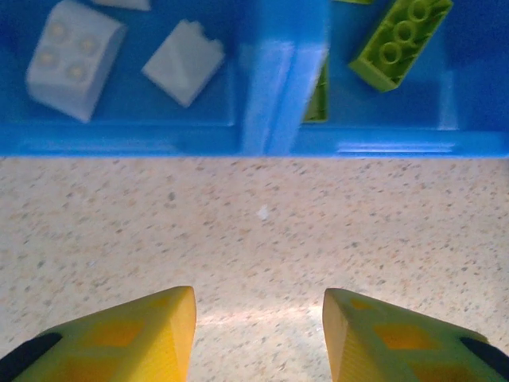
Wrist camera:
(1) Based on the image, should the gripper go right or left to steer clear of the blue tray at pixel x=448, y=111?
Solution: Left
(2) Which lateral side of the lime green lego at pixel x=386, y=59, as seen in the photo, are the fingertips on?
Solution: Left
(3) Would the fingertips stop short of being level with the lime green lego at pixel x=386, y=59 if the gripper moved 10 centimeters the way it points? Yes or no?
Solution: Yes
